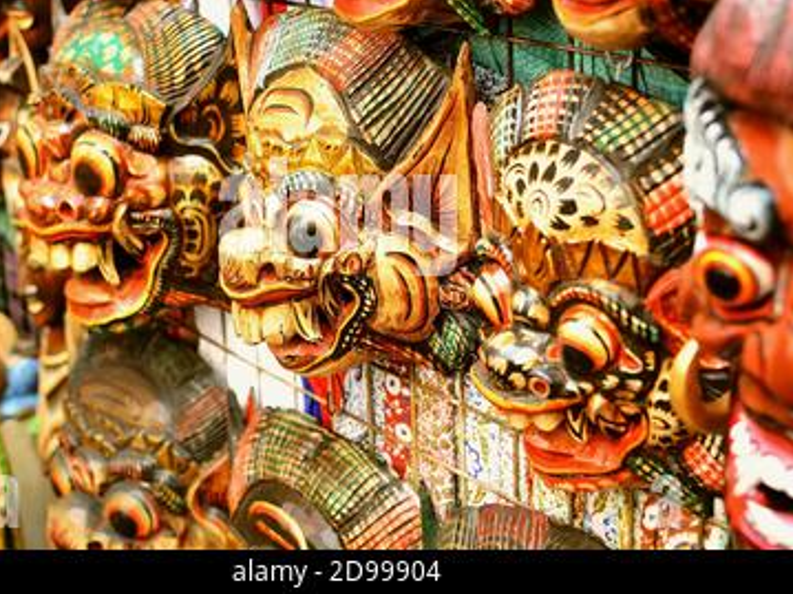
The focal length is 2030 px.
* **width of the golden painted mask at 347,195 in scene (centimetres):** 12.1
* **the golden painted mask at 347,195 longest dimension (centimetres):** 18.0
